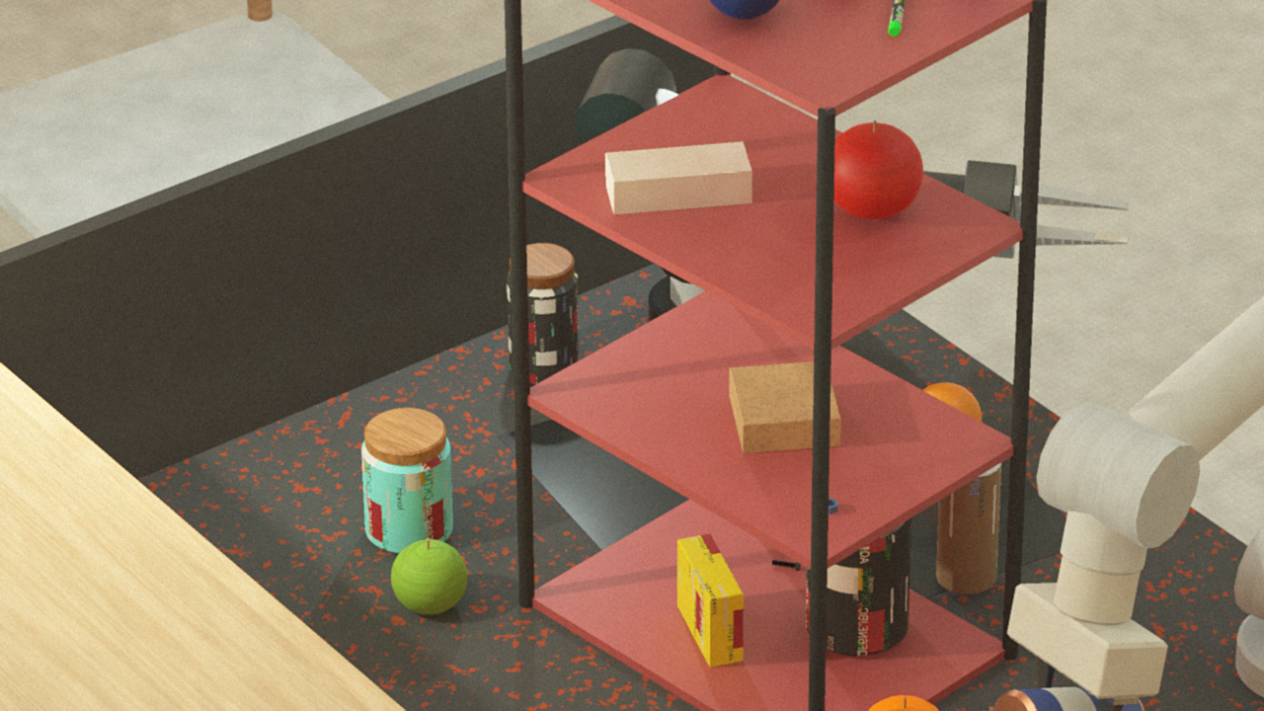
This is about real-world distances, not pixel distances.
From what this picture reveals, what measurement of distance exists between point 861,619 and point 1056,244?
525 mm

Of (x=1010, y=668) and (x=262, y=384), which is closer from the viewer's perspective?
(x=1010, y=668)

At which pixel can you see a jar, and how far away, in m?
(406, 479), 4.402 m

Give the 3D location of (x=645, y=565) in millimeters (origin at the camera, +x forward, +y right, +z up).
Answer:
(4422, 12, -185)

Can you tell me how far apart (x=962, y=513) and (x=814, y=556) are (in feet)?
1.077

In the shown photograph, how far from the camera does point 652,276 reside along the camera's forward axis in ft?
15.833

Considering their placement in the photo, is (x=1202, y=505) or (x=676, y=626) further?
(x=1202, y=505)

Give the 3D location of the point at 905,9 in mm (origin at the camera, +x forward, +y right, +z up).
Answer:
(3946, 215, 272)

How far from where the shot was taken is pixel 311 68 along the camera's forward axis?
18.068 feet

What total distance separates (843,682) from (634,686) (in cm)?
17.9

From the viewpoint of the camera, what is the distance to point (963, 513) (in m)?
4.344

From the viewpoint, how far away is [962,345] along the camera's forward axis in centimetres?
587.0

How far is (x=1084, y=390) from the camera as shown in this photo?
5791mm

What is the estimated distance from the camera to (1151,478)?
387.6cm

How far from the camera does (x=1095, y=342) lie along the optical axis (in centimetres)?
587.4

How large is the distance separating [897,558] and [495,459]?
0.477 metres

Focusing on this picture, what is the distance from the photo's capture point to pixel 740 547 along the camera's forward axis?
444.3cm

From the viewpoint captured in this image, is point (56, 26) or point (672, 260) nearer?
point (672, 260)
